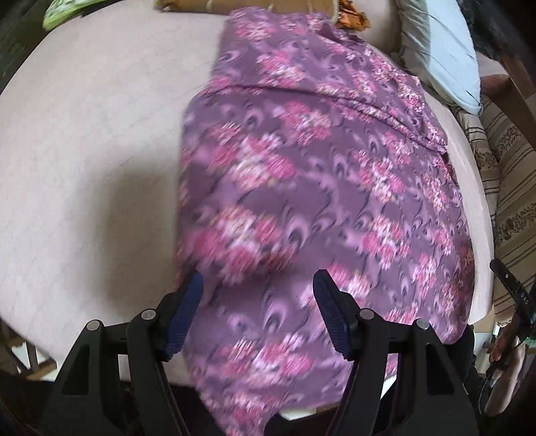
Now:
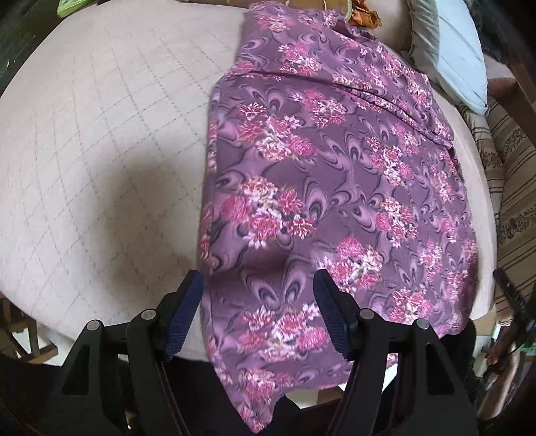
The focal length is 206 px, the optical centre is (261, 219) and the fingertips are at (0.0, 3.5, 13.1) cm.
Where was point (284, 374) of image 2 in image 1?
[271, 397]
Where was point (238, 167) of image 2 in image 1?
[211, 197]
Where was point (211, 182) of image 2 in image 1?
[183, 216]
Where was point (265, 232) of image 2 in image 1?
[240, 267]
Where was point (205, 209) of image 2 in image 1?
[178, 246]
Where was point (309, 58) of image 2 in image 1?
[291, 67]
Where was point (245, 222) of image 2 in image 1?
[220, 257]
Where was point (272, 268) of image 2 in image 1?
[250, 302]
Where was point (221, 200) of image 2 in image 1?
[193, 236]
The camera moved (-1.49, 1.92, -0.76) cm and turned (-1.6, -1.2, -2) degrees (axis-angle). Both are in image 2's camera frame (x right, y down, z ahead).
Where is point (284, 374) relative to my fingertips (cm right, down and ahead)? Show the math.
In image 1: (271, 397)
Lens distortion: too large to triangulate
Depth: about 14.4 cm
Right of the camera: about 2.0 cm
Down from the camera: about 13.9 cm
From the fingertips = (right, down, depth) - fingertips = (2.0, 13.9, 14.4) - (0.0, 3.5, 13.1) = (2.0, 10.4, 1.3) cm
Between the fingers? no
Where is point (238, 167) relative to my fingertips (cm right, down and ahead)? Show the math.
In image 1: (211, 197)
Lens distortion: small
Corrected for the turn = (211, 197) rotated by (1.6, 1.2, 2) degrees = (216, 190)
Parallax in y = 190 - 167 = 23 px
Pixels from centre = 190 - 219 = -29 px
Depth = (focal length * move down - pixels from centre * move ahead) / parallax = (206 * 1.92 - (-29) * (-0.76)) / 23 = (395.52 - 22.04) / 23 = 373.48 / 23 = 16.2 cm
Right of the camera = (x - centre x) * depth / focal length = (238 - 261) * 16.2 / 206 = -1.8 cm
Down from the camera = (y - centre y) * depth / focal length = (167 - 219) * 16.2 / 206 = -4.1 cm
From the fingertips = (right, down, depth) - fingertips = (-1.8, -4.1, 16.2) - (0.0, 3.5, 13.1) = (-1.8, -7.6, 3.1) cm
Between the fingers? no
